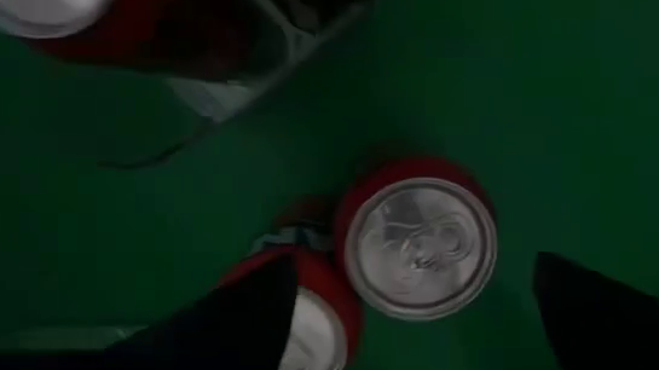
- end effector tip to the can located at [414, 227] distance: 0.036 m
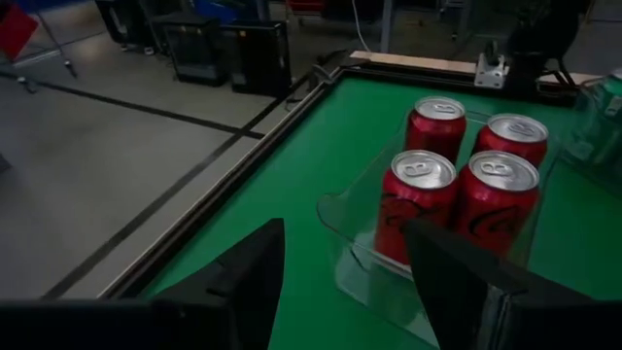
- end effector tip to the red soda can located at [500, 178] distance: 0.211 m
